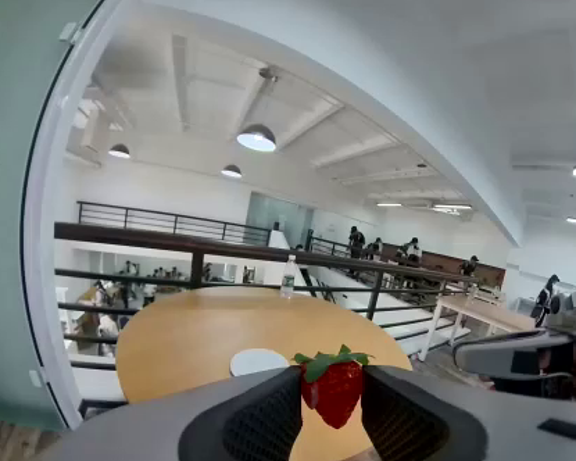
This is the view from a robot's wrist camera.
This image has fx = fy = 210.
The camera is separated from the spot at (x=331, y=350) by 0.60 m.
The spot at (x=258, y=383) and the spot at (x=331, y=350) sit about 0.64 m from each other.
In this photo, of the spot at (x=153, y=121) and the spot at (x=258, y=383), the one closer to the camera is the spot at (x=258, y=383).
